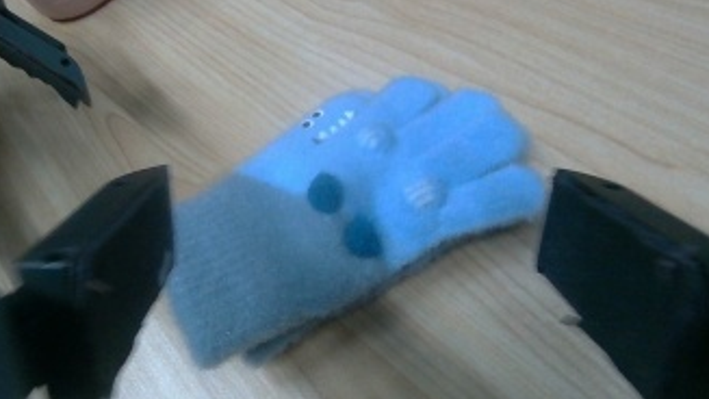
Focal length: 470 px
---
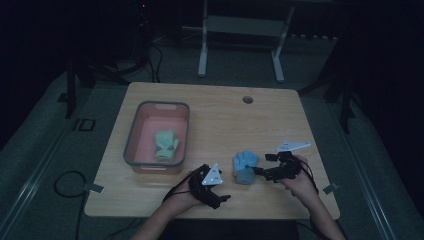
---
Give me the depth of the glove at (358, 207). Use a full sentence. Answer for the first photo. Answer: The camera is separated from the glove at (358, 207) by 159 mm.
